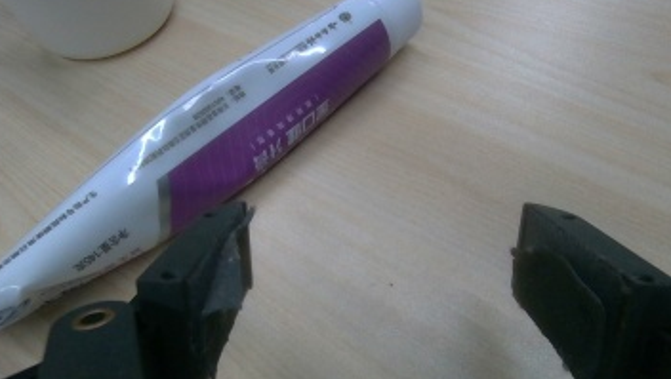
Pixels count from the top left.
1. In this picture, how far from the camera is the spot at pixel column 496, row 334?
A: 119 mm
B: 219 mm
A
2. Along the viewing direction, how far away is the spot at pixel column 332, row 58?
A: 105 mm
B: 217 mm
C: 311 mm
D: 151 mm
D
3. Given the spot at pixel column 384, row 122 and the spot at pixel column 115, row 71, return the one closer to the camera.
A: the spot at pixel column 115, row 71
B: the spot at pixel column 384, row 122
B
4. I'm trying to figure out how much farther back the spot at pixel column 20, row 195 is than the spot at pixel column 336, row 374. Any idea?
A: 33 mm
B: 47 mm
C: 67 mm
B
